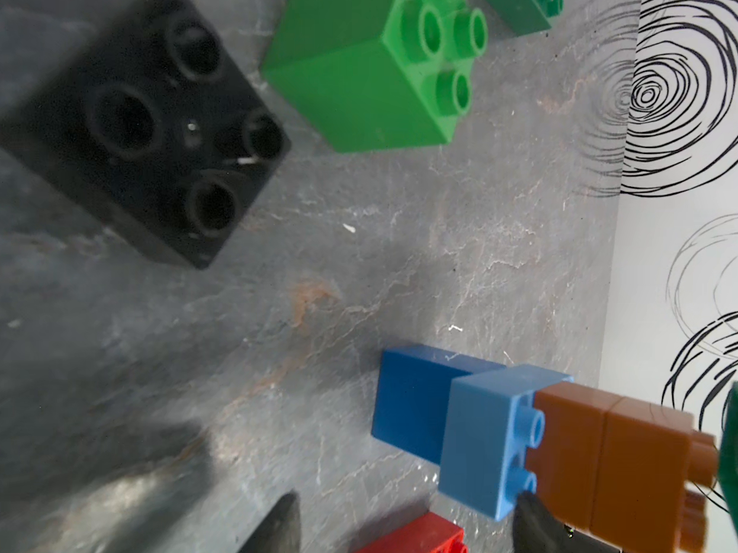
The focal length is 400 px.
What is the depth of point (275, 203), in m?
0.10
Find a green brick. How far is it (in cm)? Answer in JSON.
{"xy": [379, 44], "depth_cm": 7.7}
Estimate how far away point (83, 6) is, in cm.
6.8
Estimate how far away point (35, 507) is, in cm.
7.0
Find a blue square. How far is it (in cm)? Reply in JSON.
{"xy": [493, 425], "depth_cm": 10.7}
